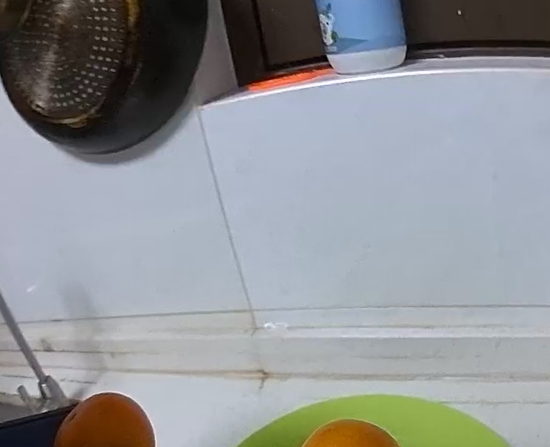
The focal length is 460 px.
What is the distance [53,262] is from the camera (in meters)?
0.465

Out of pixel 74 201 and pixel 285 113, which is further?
pixel 74 201

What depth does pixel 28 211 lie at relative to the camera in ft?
1.473

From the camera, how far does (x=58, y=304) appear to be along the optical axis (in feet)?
1.615

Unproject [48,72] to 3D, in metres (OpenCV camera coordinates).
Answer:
(-0.182, -0.131, 0.324)

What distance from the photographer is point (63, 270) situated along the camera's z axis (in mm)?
465

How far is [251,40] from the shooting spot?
375 millimetres

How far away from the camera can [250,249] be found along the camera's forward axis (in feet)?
1.233

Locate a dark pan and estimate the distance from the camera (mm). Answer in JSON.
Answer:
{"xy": [97, 31], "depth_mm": 297}

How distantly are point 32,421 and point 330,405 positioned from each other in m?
0.227

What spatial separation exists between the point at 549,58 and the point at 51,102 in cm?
38.0

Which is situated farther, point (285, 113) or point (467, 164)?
point (285, 113)

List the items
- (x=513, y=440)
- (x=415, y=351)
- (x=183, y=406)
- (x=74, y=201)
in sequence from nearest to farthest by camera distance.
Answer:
(x=513, y=440) < (x=415, y=351) < (x=183, y=406) < (x=74, y=201)

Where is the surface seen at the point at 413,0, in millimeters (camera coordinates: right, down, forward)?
(97, -182, 322)

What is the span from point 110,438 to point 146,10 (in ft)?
0.870

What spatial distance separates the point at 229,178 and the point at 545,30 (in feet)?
0.892

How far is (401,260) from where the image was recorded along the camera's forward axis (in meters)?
0.334

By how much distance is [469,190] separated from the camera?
297 mm
